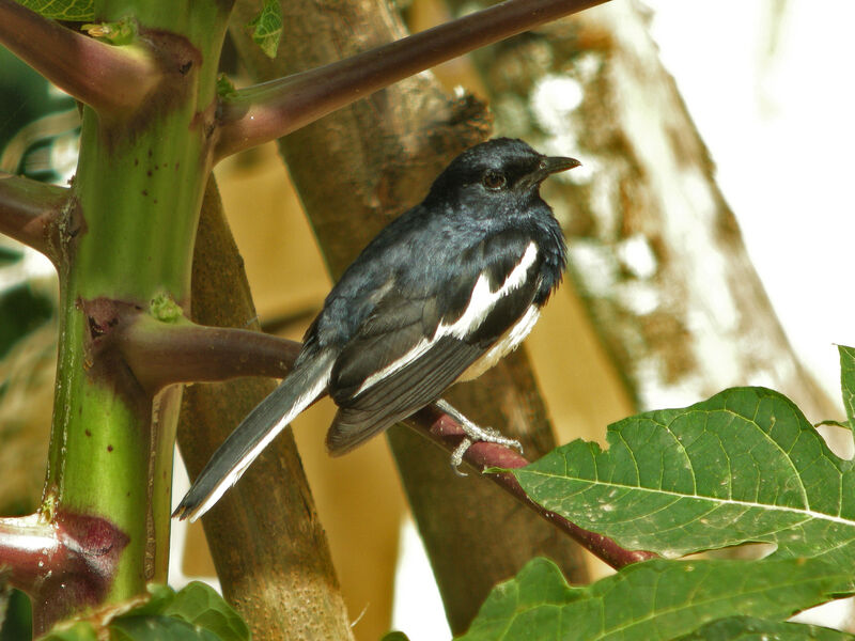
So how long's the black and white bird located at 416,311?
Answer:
0.183 m.
